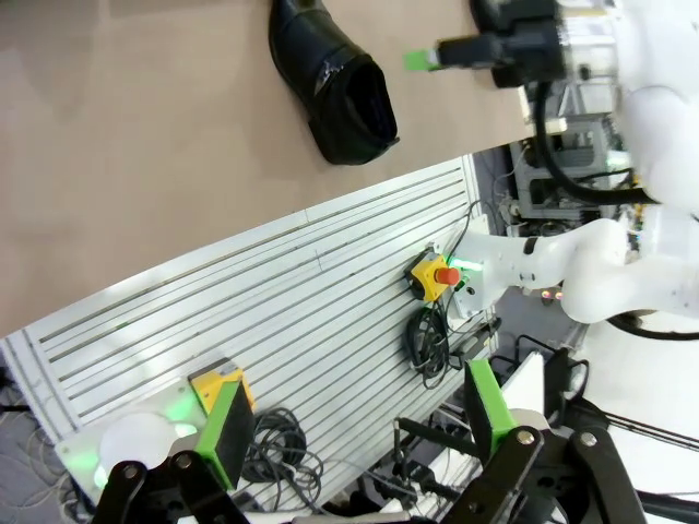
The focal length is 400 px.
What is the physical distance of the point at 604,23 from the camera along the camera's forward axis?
10.66 inches

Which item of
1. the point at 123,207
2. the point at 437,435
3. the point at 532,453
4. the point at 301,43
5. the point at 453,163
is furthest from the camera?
the point at 453,163

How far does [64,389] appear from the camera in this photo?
43.4 centimetres

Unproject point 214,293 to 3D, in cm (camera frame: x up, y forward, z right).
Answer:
(-3.7, 58.0, -20.9)

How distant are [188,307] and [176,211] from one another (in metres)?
0.204

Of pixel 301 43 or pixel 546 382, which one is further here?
pixel 546 382

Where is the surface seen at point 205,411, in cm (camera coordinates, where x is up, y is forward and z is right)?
(-20.6, 52.4, -21.1)

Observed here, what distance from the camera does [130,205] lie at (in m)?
0.364

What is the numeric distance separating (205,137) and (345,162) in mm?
180

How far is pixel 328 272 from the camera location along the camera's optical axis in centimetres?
71.6

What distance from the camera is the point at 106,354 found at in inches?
18.72

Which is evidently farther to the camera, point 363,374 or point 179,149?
point 363,374

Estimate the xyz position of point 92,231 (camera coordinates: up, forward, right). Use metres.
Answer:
(0.037, 0.340, -0.261)

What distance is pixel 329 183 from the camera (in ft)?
1.730

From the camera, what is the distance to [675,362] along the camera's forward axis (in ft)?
8.843

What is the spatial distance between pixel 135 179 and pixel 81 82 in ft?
0.412

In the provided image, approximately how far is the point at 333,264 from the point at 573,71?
0.514 meters

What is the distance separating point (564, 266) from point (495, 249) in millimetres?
165

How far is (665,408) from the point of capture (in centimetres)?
245.3

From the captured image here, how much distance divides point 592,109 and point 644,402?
280.6cm

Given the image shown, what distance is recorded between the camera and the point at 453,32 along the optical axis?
2.235 feet

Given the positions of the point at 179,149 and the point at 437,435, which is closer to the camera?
the point at 179,149

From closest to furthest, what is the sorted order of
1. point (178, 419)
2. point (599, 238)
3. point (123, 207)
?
point (123, 207)
point (178, 419)
point (599, 238)
